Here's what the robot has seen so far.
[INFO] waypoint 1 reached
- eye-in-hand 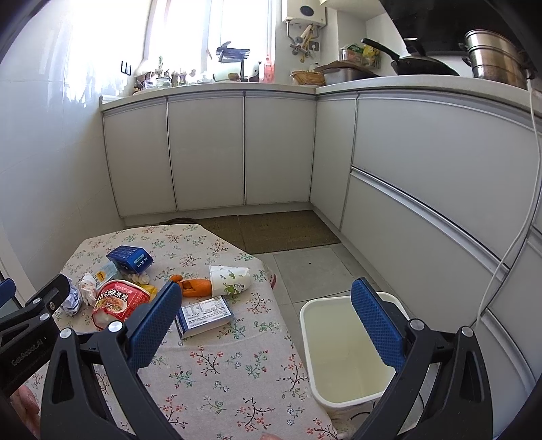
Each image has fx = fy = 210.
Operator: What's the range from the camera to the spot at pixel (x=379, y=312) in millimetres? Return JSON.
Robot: {"estimate_mm": 76}
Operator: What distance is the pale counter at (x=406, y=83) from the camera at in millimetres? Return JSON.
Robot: {"estimate_mm": 396}
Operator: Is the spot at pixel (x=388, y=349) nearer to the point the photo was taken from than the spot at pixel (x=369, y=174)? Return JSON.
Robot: {"estimate": true}
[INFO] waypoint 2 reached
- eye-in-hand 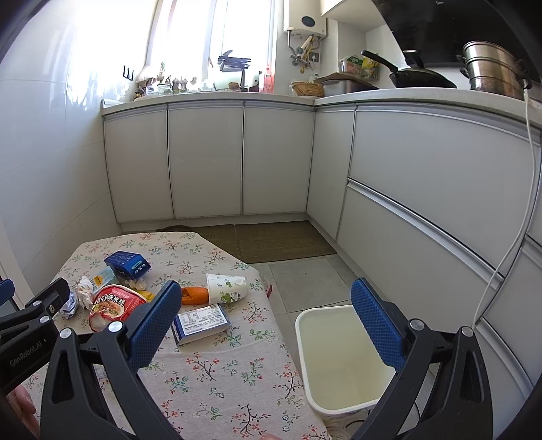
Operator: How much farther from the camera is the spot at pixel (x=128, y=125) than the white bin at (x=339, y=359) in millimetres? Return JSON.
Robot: {"estimate_mm": 377}
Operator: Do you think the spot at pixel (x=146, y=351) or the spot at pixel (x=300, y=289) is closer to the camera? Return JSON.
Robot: {"estimate": "spot at pixel (x=146, y=351)"}
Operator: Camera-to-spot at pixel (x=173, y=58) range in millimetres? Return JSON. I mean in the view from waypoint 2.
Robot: {"estimate_mm": 1179}
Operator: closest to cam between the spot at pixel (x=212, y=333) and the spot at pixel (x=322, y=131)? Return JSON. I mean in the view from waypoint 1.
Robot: {"estimate": "spot at pixel (x=212, y=333)"}
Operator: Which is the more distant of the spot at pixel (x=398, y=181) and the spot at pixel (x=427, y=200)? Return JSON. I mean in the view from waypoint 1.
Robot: {"estimate": "spot at pixel (x=398, y=181)"}
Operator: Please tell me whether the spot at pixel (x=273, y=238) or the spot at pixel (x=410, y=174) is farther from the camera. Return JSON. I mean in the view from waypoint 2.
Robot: {"estimate": "spot at pixel (x=273, y=238)"}
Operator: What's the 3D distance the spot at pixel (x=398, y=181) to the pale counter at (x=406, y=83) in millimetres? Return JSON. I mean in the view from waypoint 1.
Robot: {"estimate_mm": 318}
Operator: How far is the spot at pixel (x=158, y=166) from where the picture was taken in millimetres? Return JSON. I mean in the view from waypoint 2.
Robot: {"estimate_mm": 980}
